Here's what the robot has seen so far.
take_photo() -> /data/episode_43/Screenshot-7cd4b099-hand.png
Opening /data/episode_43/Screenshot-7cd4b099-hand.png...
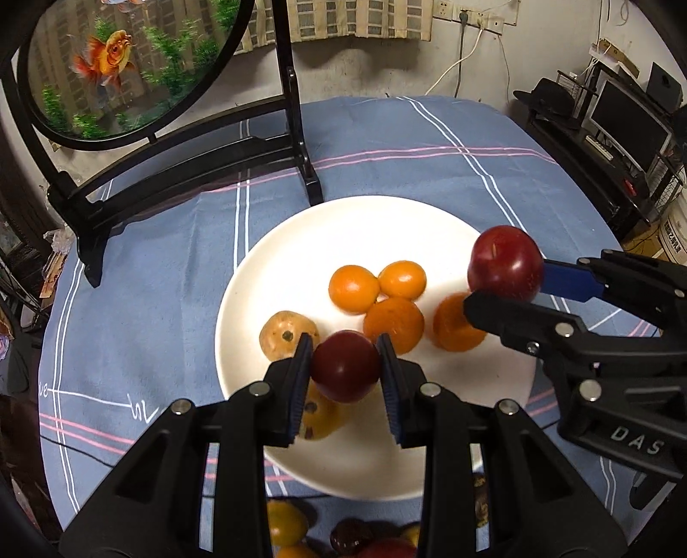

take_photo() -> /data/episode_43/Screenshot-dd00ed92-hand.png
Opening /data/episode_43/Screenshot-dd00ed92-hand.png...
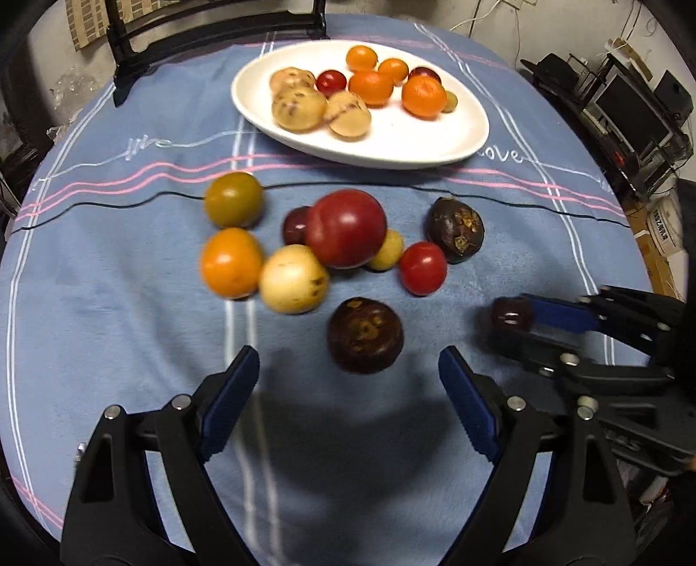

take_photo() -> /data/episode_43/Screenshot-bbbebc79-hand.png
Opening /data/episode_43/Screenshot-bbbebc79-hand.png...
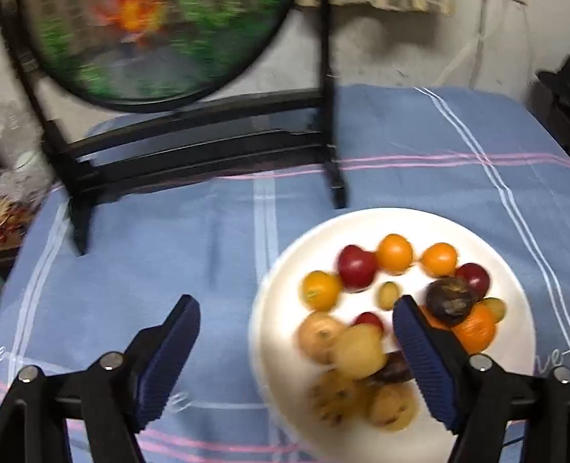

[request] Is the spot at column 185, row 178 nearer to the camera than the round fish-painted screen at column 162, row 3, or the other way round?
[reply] The round fish-painted screen at column 162, row 3.
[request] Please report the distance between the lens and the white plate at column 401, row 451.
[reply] Roughly 18.8 cm.
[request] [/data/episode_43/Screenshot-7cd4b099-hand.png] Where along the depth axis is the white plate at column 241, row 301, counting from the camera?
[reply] Roughly 20.2 cm.
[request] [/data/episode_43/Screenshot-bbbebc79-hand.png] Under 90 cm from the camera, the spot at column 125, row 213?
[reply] Yes.
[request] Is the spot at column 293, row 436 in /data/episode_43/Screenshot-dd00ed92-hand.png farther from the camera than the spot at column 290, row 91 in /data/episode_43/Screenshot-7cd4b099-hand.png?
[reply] No.
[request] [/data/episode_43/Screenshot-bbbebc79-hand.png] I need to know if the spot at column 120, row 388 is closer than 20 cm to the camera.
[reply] Yes.
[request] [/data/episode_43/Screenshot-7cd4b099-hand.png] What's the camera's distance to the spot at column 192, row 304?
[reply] Roughly 22.5 cm.
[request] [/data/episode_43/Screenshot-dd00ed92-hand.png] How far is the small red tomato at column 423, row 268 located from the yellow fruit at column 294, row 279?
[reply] Roughly 7.2 cm.
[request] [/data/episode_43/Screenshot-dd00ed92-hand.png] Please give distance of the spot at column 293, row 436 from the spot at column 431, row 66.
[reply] Roughly 39.9 cm.
